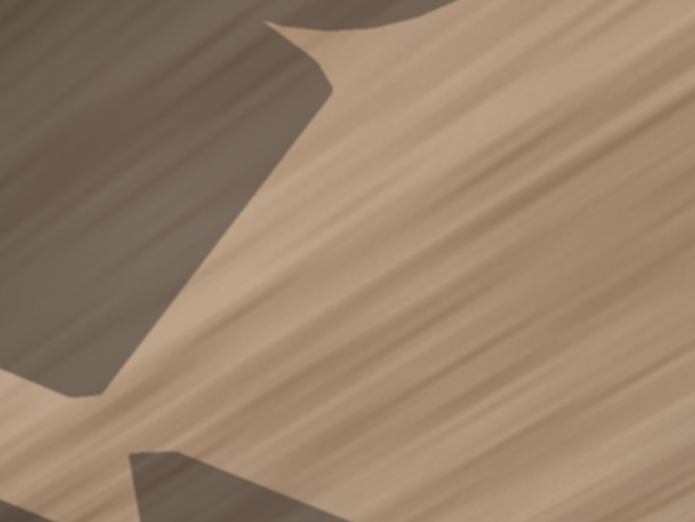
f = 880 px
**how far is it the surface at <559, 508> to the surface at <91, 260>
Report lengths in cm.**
About 7.6 centimeters.

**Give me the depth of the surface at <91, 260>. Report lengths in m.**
About 0.114 meters.

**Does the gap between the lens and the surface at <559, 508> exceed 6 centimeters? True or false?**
True.

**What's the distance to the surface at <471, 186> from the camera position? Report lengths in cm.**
About 11.2 centimeters.

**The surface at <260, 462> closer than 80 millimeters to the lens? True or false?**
False.

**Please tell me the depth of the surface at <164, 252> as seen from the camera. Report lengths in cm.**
About 11.4 centimeters.

